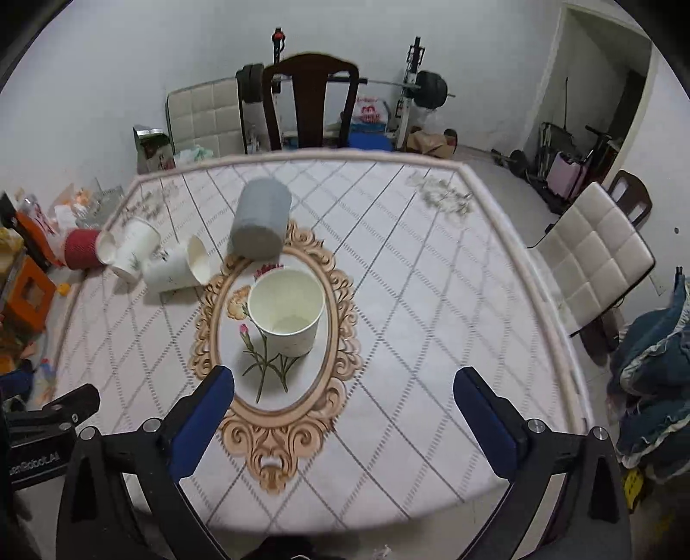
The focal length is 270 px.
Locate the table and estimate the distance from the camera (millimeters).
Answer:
(431,302), 364 millimeters

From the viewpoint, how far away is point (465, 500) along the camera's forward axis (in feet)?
0.70

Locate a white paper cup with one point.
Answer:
(287, 312)

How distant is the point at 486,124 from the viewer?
78.93 inches

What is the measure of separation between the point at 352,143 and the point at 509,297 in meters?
1.61

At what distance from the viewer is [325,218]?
0.44m

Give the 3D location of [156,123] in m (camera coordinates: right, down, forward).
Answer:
(-0.902, -0.821, 0.850)

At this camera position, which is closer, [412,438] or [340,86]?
[412,438]

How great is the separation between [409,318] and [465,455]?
195 millimetres

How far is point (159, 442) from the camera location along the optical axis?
61 millimetres

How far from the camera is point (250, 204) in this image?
0.34m

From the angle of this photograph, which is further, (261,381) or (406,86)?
(406,86)

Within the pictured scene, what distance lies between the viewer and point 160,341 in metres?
0.30

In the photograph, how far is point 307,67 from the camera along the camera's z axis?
32.12 inches

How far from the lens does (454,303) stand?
365mm

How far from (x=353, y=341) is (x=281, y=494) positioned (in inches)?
8.00

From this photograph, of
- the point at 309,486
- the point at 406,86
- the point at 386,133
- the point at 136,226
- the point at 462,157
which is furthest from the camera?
the point at 462,157

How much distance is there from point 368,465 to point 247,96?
206.9cm

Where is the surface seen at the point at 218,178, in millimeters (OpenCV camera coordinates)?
(-276, -254, 507)
